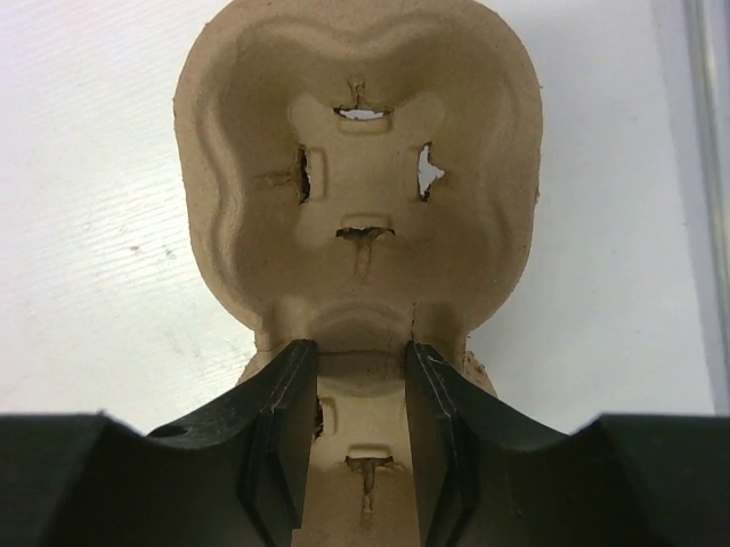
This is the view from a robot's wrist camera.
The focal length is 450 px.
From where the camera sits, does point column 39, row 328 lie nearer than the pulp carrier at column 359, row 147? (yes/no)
No.
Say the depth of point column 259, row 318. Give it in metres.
Roughly 0.143 metres from the viewpoint.
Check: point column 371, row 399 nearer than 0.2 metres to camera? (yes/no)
Yes.
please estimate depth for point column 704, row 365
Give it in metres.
0.252 metres, roughly.
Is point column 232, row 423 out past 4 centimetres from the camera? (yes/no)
Yes.
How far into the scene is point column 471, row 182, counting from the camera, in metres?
I'd say 0.133 metres.
